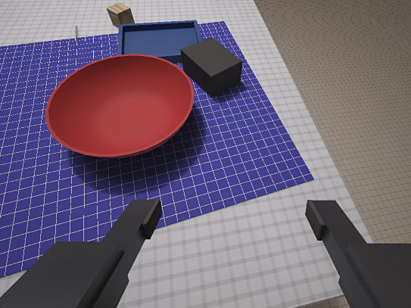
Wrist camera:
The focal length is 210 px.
Q1. How far should I advance the hand so its fingertips are level with the box near (211, 66) in meters?
A1. Projected onto the approach axis, the distance from the fingertips to the box near (211, 66) comes to 0.234 m.

Q2. How far should I advance the hand so its fingertips are level with the cube near (120, 14) in meters?
A2. Projected onto the approach axis, the distance from the fingertips to the cube near (120, 14) comes to 0.356 m.

Q3. How far should I advance the hand so its fingertips are level with the bowl near (120, 106) in meters?
A3. Projected onto the approach axis, the distance from the fingertips to the bowl near (120, 106) comes to 0.210 m.

Q4. How far should I advance the hand so its fingertips are level with the tray near (157, 39) in meters?
A4. Projected onto the approach axis, the distance from the fingertips to the tray near (157, 39) comes to 0.345 m.

Q5. distance left right from fingers to the cube near (120, 14) in meters?
A5. Centering the tool tip on the cube near (120, 14) calls for a sideways translation of 0.201 m left.

Q6. How should I move — left/right, up/down — so the gripper aims at the box near (211, 66) in meters?
A6. Depth aside, aligning with the box near (211, 66) needs a move of 0.031 m left and 0.062 m up.

Q7. In the wrist-mounted camera's frame, is an up or a down shift needed to point at the bowl near (120, 106)?
A7. To line up on the bowl near (120, 106), the camera view shows the gripper should go up.

